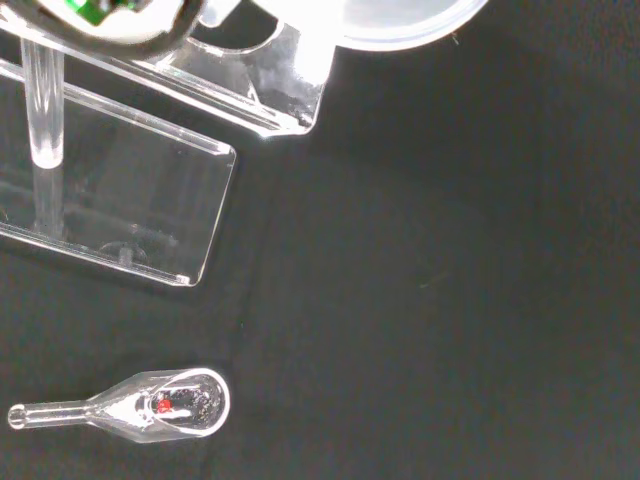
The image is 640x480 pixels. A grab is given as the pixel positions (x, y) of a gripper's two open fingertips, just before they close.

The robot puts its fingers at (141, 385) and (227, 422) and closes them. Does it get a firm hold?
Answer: No

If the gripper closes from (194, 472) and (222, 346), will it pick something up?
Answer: Yes

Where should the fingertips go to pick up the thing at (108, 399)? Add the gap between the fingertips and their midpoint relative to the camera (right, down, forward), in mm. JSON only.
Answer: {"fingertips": [[174, 336], [185, 476]], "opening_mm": 74, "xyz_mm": [-78, 89, 335]}

